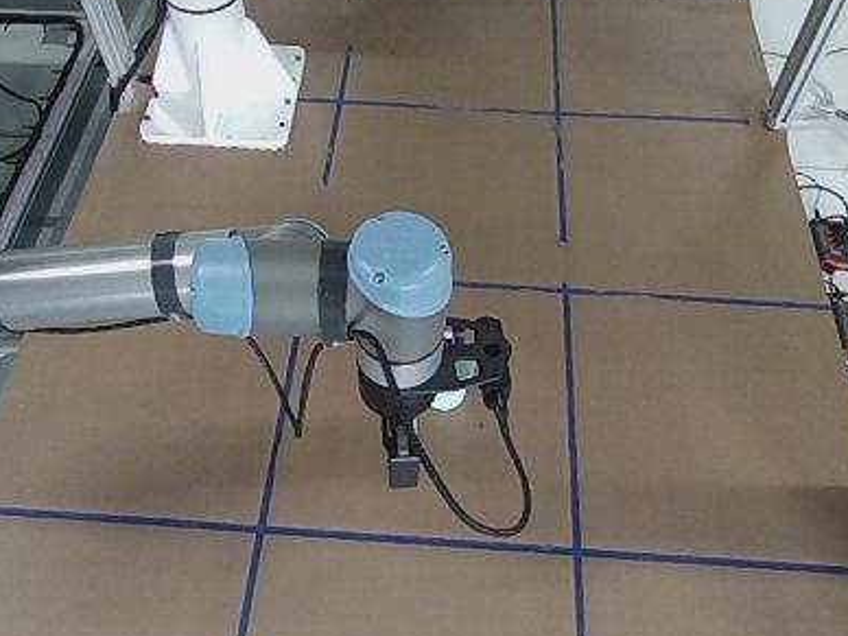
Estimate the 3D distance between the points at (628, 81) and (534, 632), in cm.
101.9
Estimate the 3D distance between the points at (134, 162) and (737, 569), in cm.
112.4
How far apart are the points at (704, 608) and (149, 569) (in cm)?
67.6
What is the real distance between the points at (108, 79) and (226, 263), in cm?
105.1
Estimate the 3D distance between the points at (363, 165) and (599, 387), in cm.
56.1
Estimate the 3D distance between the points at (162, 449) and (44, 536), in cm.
17.5
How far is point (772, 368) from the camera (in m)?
1.158
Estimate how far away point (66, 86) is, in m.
2.598
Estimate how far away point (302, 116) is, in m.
1.454
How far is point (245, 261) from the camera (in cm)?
59.2
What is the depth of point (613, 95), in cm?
150.1
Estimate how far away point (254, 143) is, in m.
1.409
